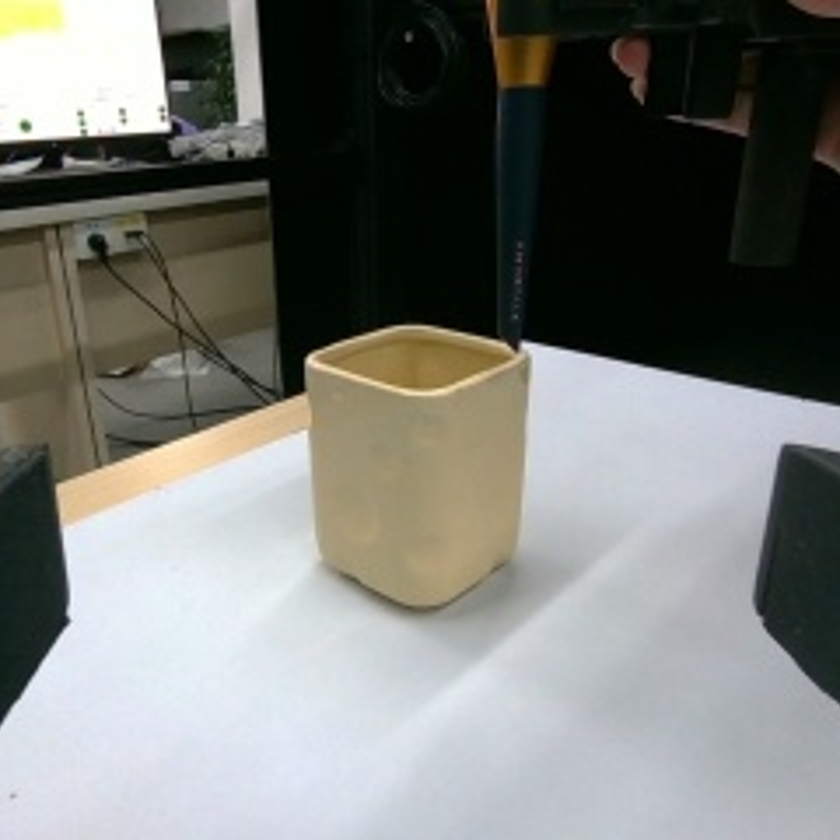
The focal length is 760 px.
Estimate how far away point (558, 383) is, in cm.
62.9
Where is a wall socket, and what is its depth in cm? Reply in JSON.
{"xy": [117, 225], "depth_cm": 153.8}
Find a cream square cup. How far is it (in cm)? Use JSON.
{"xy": [449, 414], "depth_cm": 30.0}
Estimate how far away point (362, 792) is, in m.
0.26
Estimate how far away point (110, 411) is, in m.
2.13
